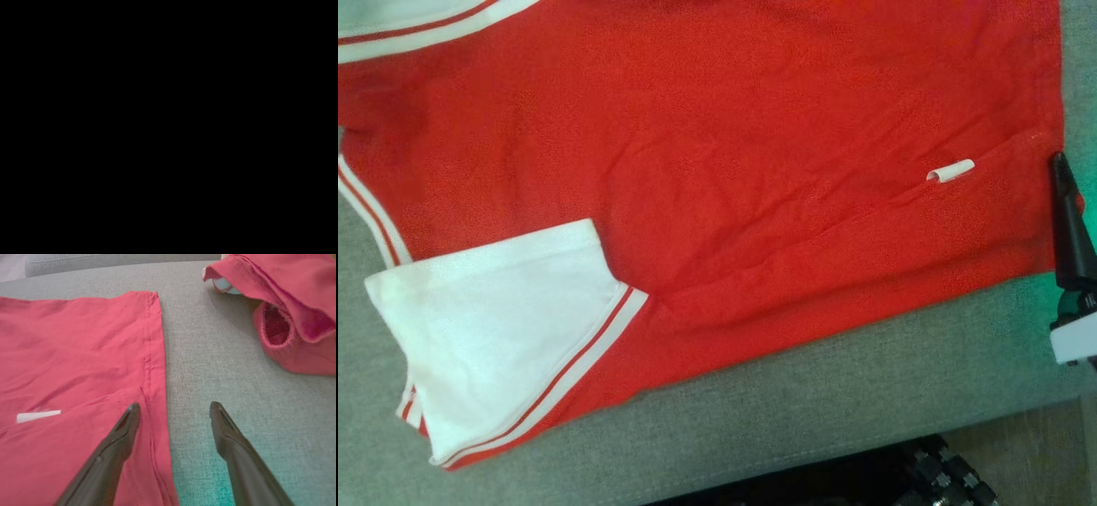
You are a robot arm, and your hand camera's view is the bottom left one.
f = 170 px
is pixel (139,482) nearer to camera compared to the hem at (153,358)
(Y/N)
Y

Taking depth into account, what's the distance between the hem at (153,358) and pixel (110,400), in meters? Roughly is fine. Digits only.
0.05

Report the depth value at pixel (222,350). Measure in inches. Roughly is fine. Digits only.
6

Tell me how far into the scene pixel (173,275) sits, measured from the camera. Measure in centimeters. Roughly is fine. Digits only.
24

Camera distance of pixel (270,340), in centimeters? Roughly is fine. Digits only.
15

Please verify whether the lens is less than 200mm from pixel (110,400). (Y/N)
Y

